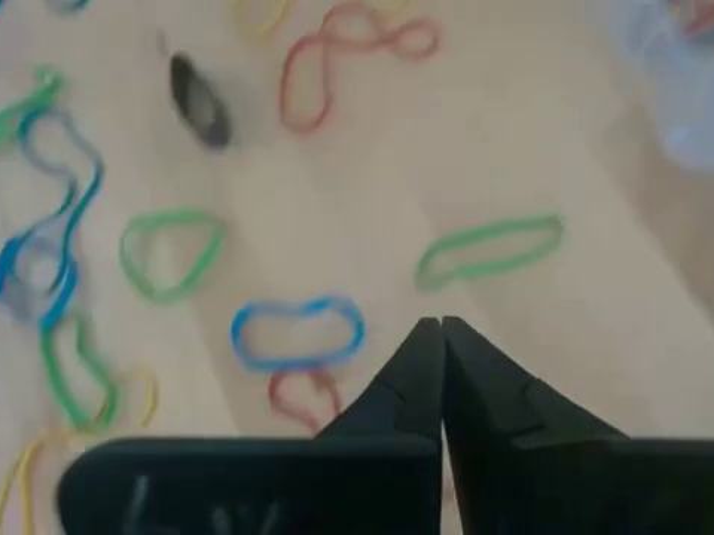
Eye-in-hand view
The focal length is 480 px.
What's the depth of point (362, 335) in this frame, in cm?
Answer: It's 25.1 centimetres away.
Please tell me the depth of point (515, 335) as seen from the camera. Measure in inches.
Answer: The depth is 9.2 inches.
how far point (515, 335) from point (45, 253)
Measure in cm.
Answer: ~28.2 centimetres
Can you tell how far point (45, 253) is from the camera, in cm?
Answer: Approximately 30.8 centimetres.
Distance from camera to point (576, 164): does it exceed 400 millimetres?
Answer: Nope
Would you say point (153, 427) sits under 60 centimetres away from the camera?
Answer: Yep
